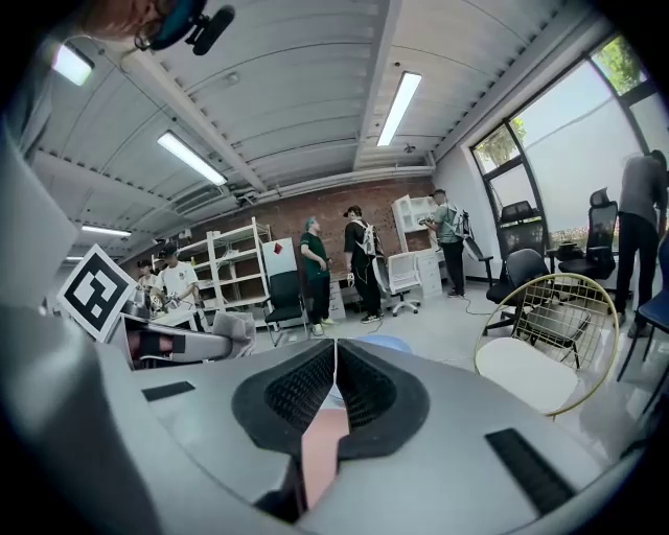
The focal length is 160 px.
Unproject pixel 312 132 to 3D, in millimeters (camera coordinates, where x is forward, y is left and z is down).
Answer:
(1847, 354, -1848)

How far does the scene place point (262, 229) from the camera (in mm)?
2711

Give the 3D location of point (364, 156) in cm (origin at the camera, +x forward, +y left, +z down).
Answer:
(263.6, -51.1, -201.7)

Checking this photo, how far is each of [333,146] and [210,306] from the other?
335.7 centimetres

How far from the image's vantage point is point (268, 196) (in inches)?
108.47

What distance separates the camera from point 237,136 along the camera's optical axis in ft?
5.034

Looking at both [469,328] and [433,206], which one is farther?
[433,206]

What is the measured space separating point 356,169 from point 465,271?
2983 millimetres

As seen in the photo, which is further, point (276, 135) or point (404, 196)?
point (404, 196)

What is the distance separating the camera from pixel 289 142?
1957 mm

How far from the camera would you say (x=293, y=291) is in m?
2.212

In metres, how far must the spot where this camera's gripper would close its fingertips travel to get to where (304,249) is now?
2.005

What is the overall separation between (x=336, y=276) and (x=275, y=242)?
1.119 m

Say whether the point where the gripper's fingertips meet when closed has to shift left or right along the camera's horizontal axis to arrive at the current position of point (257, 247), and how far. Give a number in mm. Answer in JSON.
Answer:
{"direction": "left", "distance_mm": 1248}

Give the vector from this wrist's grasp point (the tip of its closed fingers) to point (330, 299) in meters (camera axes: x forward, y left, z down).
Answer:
(2.390, 0.094, 0.528)

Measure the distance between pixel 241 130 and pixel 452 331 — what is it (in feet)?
10.929

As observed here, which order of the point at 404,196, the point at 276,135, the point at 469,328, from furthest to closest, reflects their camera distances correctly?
the point at 404,196
the point at 276,135
the point at 469,328

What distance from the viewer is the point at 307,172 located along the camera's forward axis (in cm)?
287.6

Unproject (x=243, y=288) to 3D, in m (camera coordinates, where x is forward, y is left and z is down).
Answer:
(2.861, 1.869, 0.513)

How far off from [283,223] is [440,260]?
9.750 feet

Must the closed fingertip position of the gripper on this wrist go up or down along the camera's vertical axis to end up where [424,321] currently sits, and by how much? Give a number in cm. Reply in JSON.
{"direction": "down", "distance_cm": 64.7}

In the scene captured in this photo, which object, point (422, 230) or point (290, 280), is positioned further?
point (422, 230)

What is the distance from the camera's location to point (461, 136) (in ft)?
5.888

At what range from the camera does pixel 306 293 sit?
2.936 m

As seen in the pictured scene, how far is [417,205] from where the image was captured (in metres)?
2.782

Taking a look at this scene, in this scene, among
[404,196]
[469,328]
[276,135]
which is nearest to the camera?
[469,328]

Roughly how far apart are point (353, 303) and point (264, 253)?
71.18 inches
